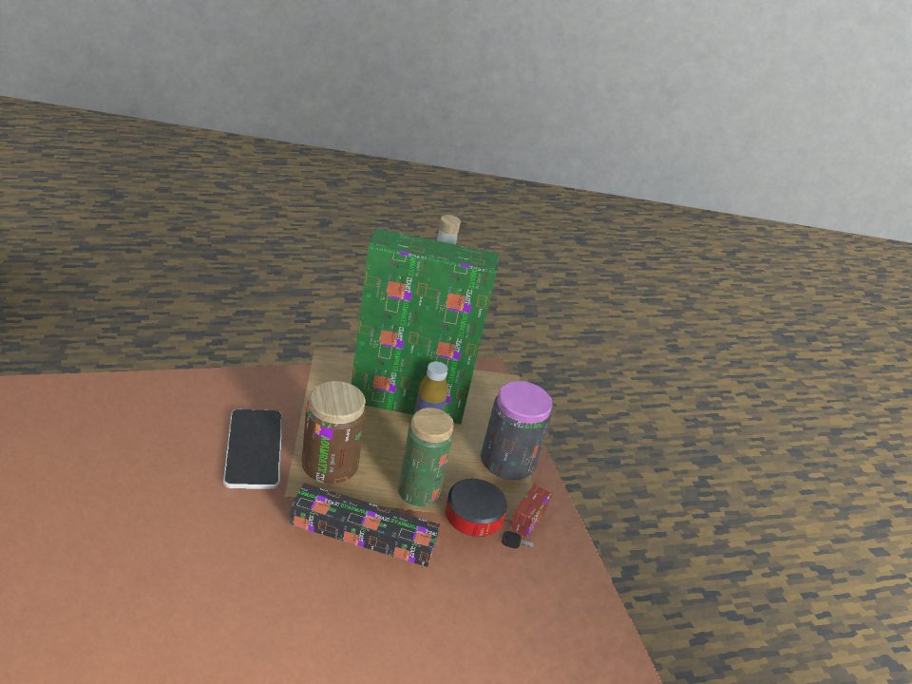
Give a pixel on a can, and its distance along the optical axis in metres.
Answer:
[476, 507], 1.182 metres

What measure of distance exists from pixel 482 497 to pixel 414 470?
10.8 centimetres

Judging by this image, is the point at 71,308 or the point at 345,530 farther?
the point at 71,308

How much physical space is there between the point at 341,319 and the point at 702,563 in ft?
4.09

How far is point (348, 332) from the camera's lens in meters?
2.54

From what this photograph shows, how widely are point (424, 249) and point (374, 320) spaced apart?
0.14 m

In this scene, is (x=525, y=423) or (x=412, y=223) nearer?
(x=525, y=423)

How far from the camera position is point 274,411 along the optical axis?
1308 millimetres

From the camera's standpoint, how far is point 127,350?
2312 mm

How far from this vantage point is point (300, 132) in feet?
11.49

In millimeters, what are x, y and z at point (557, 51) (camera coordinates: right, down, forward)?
(394, -1129, 3299)

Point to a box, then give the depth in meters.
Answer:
(364, 524), 1.120 meters

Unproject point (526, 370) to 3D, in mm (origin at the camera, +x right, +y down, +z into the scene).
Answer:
(212, 87, 2542)

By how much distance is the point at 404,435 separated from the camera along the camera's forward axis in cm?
132.6

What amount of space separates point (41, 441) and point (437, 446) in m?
0.56

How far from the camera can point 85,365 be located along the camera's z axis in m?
2.23

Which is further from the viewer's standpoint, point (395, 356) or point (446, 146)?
point (446, 146)

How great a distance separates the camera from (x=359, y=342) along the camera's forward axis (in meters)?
1.29

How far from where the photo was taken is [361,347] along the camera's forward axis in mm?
1299
